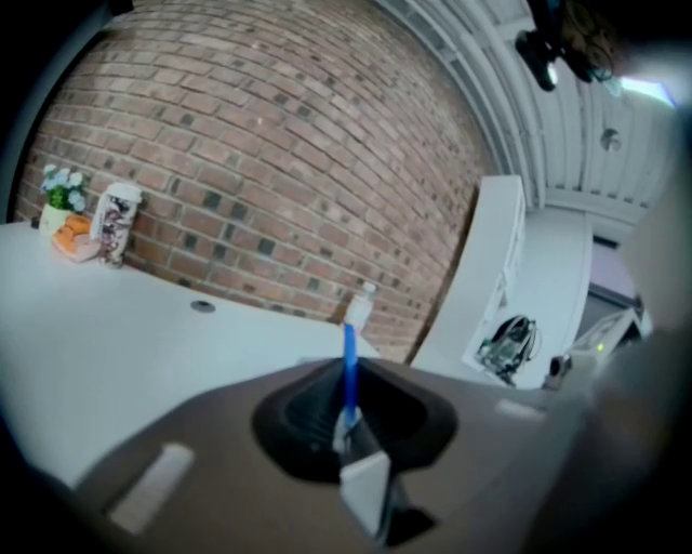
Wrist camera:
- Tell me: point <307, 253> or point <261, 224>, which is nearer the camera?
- Point <261, 224>
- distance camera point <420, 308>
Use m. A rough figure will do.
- 0.86 metres
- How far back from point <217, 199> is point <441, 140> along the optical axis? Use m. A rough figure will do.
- 0.30 metres
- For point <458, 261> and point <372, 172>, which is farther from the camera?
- Point <458, 261>
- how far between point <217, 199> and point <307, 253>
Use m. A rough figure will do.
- 0.28 metres
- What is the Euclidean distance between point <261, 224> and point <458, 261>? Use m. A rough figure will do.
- 1.13 metres
